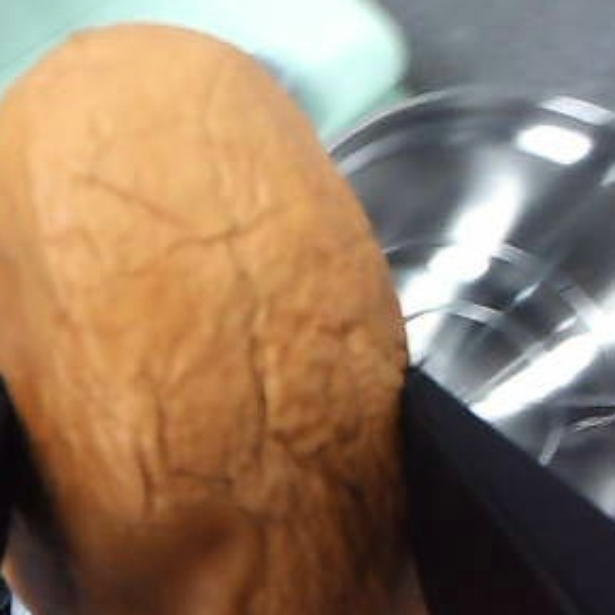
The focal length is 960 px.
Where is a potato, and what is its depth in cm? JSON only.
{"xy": [188, 352], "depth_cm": 10.1}
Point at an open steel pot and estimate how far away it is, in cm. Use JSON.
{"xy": [590, 296], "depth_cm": 30.4}
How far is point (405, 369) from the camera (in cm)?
11.6
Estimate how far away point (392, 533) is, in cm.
10.8
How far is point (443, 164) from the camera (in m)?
0.299
